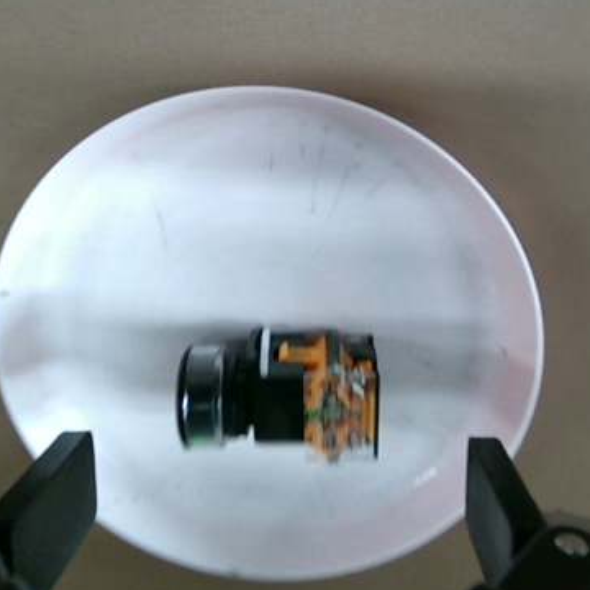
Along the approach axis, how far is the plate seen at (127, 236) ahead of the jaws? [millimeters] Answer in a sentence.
Along where the gripper points, the separation between its tips and the plate seen at (127, 236) is 61 millimeters.
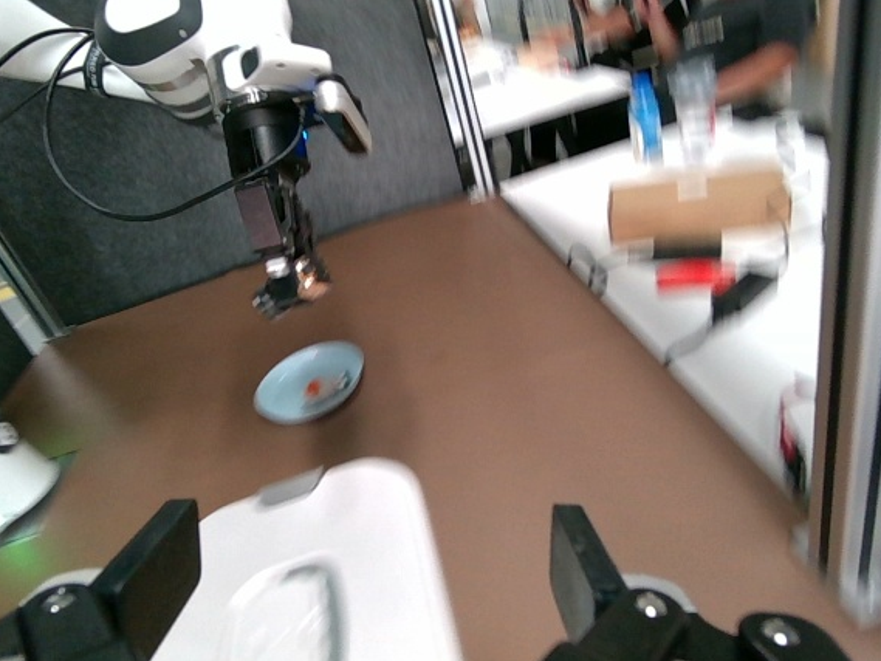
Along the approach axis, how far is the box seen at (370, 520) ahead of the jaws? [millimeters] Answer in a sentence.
Along where the gripper points, the separation between its tips and the box seen at (370, 520) is 328 millimeters.
